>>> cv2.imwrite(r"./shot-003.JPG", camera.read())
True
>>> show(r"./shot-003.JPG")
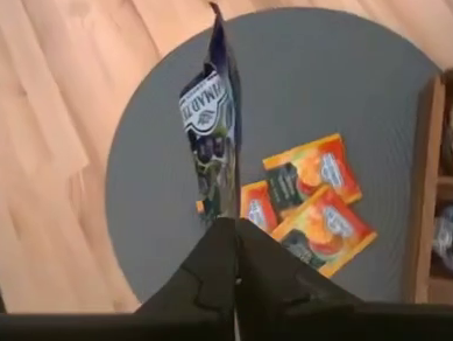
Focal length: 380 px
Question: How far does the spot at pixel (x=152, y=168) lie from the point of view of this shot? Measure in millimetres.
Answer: 417 millimeters

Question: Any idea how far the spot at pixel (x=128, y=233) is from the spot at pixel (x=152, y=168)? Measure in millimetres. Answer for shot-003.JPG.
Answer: 77 millimeters

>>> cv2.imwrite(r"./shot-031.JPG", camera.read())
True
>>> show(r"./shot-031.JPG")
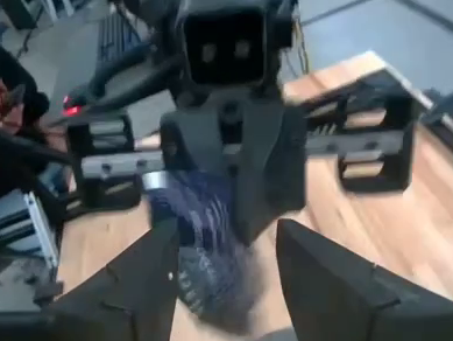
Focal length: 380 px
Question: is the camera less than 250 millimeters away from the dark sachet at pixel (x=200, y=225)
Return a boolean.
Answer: True

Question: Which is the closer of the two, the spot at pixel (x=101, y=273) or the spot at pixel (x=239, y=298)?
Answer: The spot at pixel (x=101, y=273)

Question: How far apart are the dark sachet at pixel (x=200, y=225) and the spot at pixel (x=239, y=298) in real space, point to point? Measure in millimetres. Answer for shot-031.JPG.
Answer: 28 millimeters

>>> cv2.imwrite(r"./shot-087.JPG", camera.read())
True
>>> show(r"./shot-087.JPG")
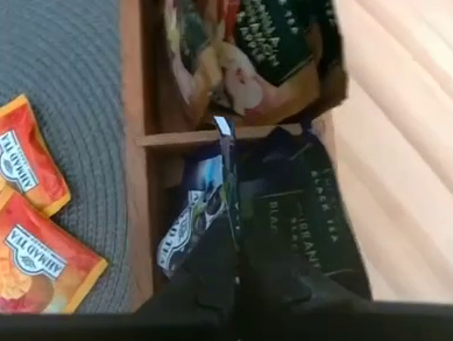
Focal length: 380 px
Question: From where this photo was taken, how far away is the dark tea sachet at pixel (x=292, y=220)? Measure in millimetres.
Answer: 116 millimeters

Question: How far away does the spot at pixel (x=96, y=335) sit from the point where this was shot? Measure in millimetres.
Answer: 34 millimeters

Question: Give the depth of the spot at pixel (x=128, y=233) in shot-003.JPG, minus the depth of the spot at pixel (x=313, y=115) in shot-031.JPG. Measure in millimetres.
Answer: 215 millimeters

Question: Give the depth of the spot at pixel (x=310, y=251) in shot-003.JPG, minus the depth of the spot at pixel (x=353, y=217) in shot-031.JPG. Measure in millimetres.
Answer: -239 millimeters

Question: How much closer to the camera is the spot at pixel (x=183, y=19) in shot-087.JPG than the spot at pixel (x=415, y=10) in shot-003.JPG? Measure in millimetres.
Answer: 240 millimeters

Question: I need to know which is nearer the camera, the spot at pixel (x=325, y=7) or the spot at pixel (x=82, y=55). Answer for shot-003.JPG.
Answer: The spot at pixel (x=325, y=7)

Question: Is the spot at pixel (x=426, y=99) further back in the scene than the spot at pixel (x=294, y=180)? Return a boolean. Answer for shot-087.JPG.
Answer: True

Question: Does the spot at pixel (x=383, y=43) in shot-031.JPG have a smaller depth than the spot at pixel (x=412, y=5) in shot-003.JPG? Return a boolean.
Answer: False

